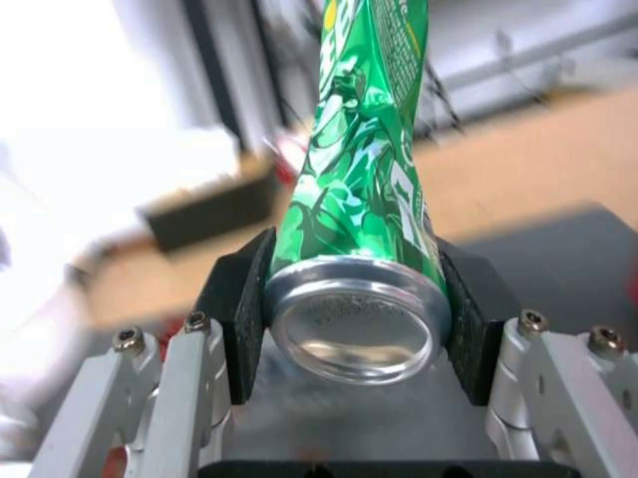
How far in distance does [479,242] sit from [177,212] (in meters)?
0.455

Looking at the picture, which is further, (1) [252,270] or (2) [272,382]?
(2) [272,382]

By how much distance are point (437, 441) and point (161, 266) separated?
1.486 feet

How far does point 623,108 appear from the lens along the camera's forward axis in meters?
0.450

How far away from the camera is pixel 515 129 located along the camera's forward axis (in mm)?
496

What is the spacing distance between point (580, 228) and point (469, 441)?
0.222 m

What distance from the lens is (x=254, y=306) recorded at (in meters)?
0.097

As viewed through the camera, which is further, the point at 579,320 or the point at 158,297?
the point at 158,297

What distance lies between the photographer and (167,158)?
1.841ft

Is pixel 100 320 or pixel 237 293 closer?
pixel 237 293

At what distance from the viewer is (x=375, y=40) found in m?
0.125

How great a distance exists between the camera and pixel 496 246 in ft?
1.122

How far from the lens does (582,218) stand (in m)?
0.333

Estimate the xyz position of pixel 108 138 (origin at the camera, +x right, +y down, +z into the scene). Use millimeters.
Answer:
(-385, -136, 582)

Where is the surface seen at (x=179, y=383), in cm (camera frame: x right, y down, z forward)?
(-2.9, 2.3, 6.7)

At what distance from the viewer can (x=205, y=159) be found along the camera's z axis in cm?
54.8

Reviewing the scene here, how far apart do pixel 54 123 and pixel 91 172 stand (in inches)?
3.28

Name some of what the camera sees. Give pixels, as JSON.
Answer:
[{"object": "crushed green can", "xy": [361, 192]}]
